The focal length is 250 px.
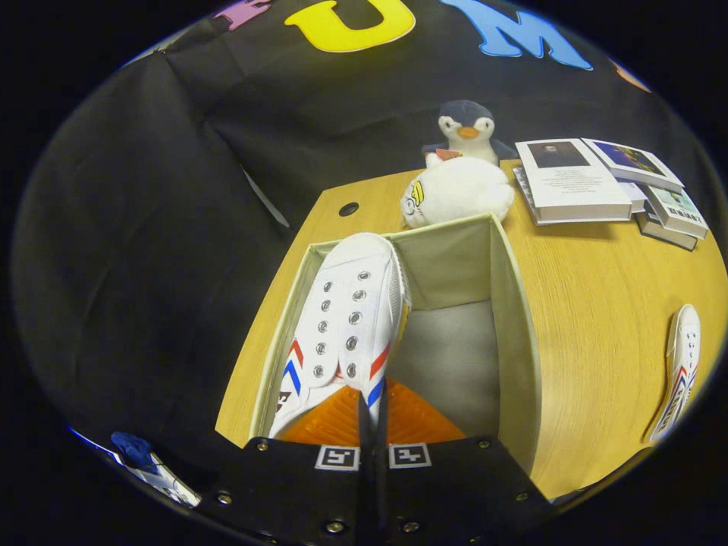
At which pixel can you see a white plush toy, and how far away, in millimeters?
(456, 191), 341 millimeters

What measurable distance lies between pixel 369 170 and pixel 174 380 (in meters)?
0.959

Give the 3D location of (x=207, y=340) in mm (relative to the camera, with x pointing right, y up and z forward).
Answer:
(-486, -233, 632)

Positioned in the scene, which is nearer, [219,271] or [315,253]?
[315,253]

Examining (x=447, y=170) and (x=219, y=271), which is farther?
(x=219, y=271)

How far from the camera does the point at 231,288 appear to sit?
2.445 ft

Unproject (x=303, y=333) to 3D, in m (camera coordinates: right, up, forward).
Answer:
(-0.042, -0.047, 0.163)

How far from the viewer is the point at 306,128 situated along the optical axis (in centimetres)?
64.0

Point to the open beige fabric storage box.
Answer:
(513,334)

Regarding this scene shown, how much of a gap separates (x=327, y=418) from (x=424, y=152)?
20.90 inches

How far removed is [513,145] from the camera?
509mm

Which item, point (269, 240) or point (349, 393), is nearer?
point (349, 393)

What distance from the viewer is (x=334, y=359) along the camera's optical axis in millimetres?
138

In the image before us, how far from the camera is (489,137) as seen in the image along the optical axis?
35.4 centimetres

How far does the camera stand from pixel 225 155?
699 millimetres

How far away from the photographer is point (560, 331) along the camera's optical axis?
236 millimetres

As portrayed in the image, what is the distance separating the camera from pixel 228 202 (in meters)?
0.736

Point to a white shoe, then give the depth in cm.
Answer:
(343, 318), 15.4 cm

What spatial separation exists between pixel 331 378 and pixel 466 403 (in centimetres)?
20.1

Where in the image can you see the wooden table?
[601,304]

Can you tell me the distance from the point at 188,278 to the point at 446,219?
705 millimetres

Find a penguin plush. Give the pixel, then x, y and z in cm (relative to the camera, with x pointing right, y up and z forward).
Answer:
(469, 130), at (17.9, 29.0, 33.8)
